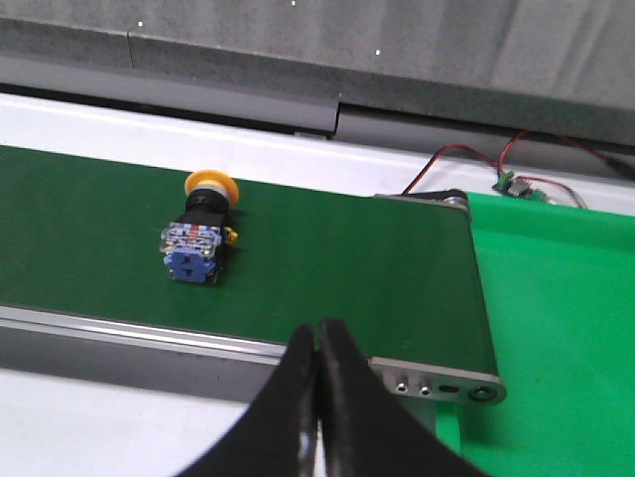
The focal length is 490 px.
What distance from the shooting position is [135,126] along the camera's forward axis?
555mm

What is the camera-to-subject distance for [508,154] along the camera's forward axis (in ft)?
1.849

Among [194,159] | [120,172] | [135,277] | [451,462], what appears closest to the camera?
[451,462]

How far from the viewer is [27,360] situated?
322 millimetres

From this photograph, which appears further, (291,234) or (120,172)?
(120,172)

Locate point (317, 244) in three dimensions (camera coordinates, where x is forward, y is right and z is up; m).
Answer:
(0.348, 0.003, -0.013)

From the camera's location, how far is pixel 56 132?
1.759ft

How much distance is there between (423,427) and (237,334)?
228 mm

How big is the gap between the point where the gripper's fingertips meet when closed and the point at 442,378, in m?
0.186

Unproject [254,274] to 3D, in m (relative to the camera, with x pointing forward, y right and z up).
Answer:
(0.321, -0.039, -0.031)

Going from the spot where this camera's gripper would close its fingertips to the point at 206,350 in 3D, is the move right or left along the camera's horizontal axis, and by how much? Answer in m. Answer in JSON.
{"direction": "left", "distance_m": 0.066}

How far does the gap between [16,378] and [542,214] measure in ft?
1.460

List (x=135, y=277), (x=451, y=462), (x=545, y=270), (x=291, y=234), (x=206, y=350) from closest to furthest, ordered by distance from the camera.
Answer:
1. (x=451, y=462)
2. (x=206, y=350)
3. (x=135, y=277)
4. (x=291, y=234)
5. (x=545, y=270)

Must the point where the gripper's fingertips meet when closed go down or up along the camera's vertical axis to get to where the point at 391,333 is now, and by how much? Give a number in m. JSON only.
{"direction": "down", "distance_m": 0.032}

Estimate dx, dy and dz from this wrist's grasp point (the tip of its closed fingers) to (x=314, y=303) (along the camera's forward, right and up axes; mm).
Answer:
(192, -3, -16)

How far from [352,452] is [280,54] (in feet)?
1.619

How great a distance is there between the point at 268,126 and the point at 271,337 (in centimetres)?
34.8

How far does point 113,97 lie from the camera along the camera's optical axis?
0.568 m

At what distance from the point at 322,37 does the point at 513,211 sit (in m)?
0.283

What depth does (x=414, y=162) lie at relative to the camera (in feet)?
1.829

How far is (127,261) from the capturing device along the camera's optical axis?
0.318 m

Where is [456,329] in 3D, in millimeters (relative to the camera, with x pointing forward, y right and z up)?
(303, 88, -63)

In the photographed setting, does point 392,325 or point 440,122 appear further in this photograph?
point 440,122

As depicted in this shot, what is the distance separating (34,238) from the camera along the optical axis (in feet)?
1.065

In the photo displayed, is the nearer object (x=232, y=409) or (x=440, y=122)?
(x=232, y=409)

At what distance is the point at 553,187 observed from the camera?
0.534 m

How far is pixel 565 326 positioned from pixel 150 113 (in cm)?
48.5
